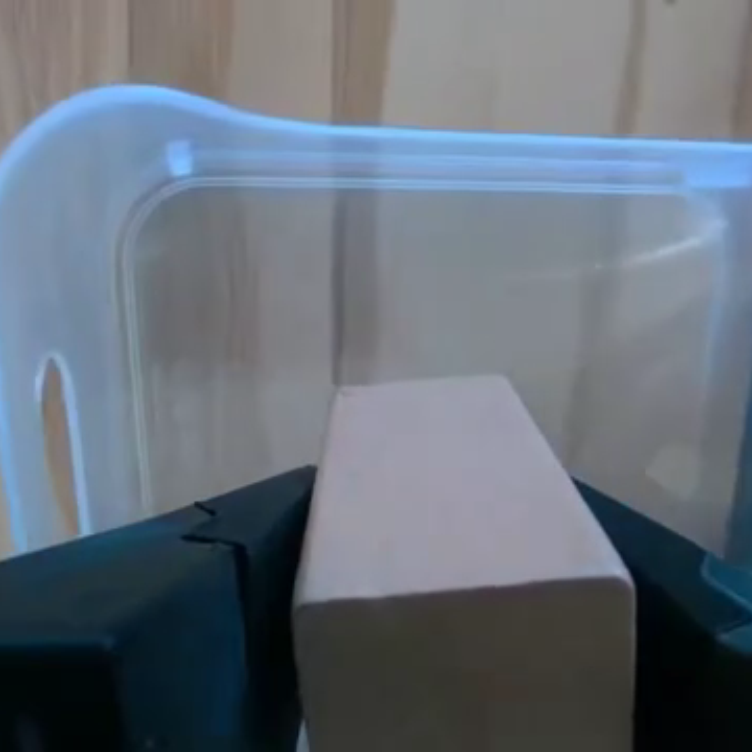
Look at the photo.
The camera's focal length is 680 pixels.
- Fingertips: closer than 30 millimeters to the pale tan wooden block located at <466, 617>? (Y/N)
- N
